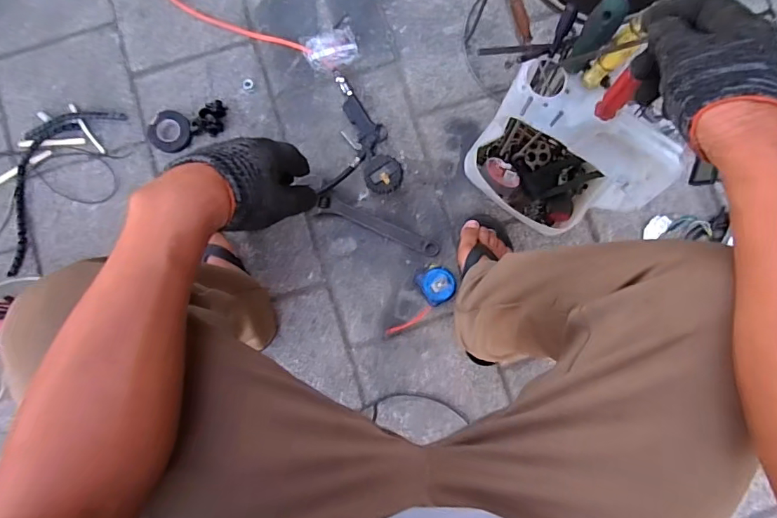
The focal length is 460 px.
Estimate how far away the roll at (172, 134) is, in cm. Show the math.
Edges: (146, 131), (191, 131)
Physical size ≈ 8.6 cm
Apparent size = 191 - 146 = 45 px
Distance = focal length · physical size / apparent size = 460 · 8.6 / 45 = 87.9 cm
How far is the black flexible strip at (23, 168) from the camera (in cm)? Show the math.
Edges: (122, 113), (7, 277)
Physical size ≈ 38.0 cm
Apparent size = √((122 - 7)² + (277 - 113)²) = 200 px
Distance = focal length · physical size / apparent size = 460 · 38.0 / 200 = 87.4 cm
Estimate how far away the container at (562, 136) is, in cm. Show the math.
Edges: (512, 79), (678, 181)
Physical size ≈ 30.1 cm
Apparent size = √((678 - 512)² + (181 - 79)²) = 195 px
Distance = focal length · physical size / apparent size = 460 · 30.1 / 195 = 71.0 cm
